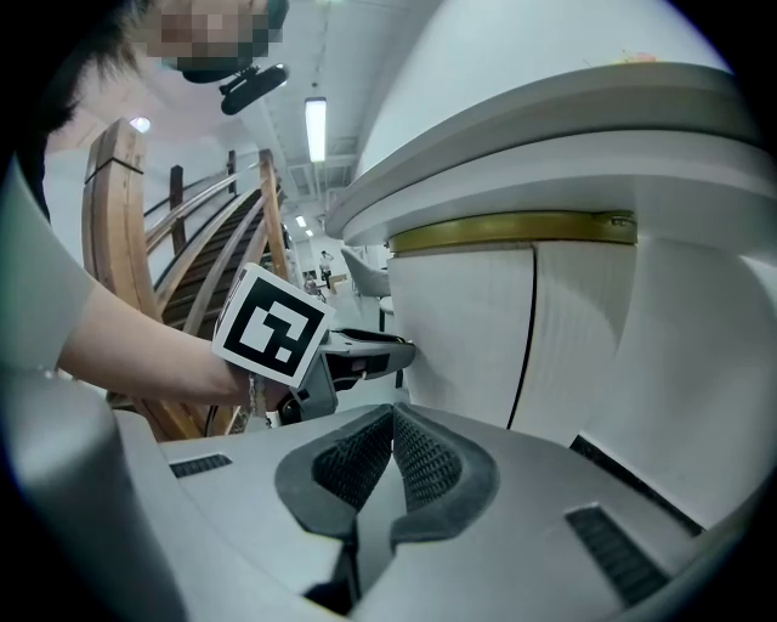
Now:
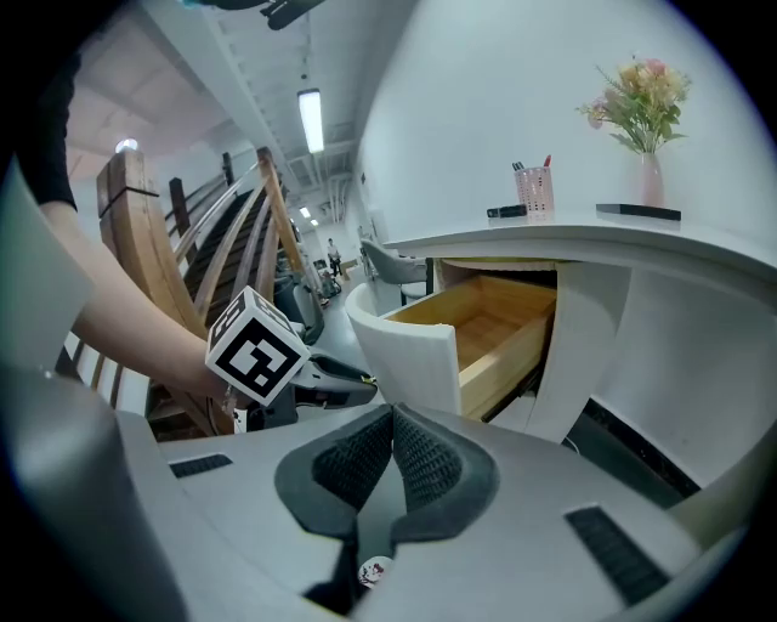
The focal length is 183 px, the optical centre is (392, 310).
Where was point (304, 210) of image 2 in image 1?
[300, 219]
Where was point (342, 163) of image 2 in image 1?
[342, 177]
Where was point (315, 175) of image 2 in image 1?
[314, 185]
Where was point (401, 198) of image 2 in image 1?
hidden
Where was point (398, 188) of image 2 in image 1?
hidden
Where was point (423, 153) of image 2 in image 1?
hidden
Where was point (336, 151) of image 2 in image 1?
[337, 163]
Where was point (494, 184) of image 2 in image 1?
hidden
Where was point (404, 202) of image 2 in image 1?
hidden
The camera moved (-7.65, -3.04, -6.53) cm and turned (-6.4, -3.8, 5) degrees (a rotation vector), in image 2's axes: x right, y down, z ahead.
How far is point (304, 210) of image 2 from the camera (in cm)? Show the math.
In image 1: (300, 219)
Lens distortion: too large to triangulate
Depth by eye ~ 370.4 cm
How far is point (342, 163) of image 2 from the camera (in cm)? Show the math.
In image 1: (342, 177)
Lens distortion: too large to triangulate
Depth by eye ~ 300.3 cm
